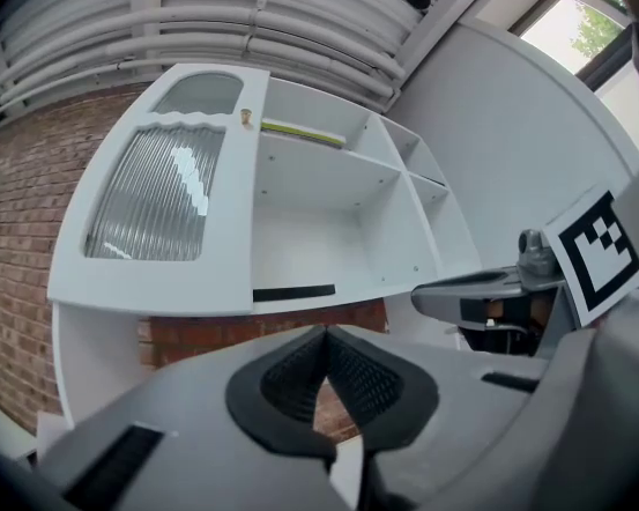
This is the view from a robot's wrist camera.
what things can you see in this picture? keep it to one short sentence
there's a white cabinet with a glass door, a brick wall, some pipes, a black and white marker, a window and gripper jaws.
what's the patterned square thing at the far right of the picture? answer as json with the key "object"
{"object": "black and white square marker"}
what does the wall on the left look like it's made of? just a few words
reddish-brown brick
Where along the depth axis is the spot at pixel [264, 246], counting from the camera in metres?
around 0.466 m
How far away from the viewer does the spot at pixel [328, 319] sit in metres?
around 0.538 m
How far does the camera sit from the spot at pixel [343, 185] in metres?
around 0.469 m
Camera-to-dark strip at [294, 293] range in metres?
around 0.223 m
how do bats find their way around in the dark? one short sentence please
most bats make high-pitched sounds and listen for the echoes.
